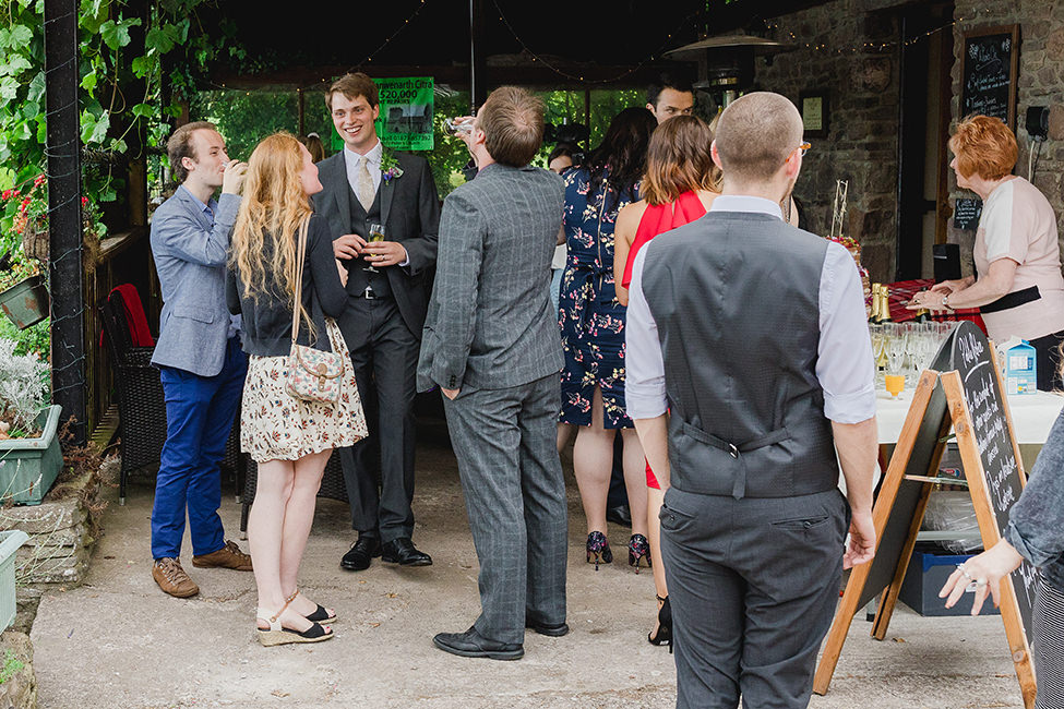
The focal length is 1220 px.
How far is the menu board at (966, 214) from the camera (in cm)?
705.5
